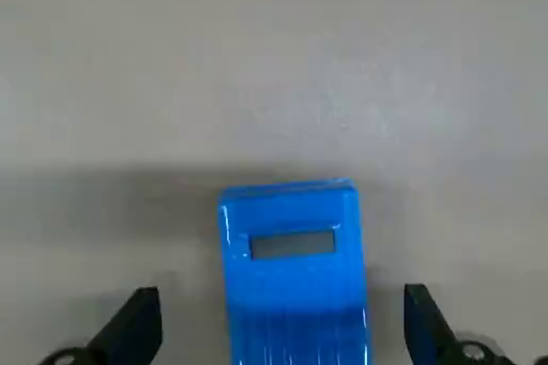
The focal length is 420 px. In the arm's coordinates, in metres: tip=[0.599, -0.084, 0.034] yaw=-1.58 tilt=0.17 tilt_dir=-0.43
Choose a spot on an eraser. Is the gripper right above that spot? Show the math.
Eraser: at (293, 287)
Going straight down, the gripper lands at: (285, 288)
Gap right in the picture ≈ 0.003 m
Gap up in the picture ≈ 0.003 m
Picture right, in the arm's axes = (cos(yaw), sin(yaw)) = (cos(-1.58), sin(-1.58)) = (-0.009, -1.000)
Picture up, in the arm's axes = (-sin(yaw), cos(yaw)) = (1.000, -0.009)
Move = gap right × picture right + gap up × picture up = 0.003 × (-0.009, -1.000) + 0.003 × (1.000, -0.009) = (0.003, -0.003) m
Target = tip + move = (0.599, -0.084) + (0.003, -0.003) = (0.602, -0.087) m
Distance to move = √(0.003² + (-0.003)²) = 0.004 m
Lined up (within 0.02 m)? 0.004 < 0.02, so yes
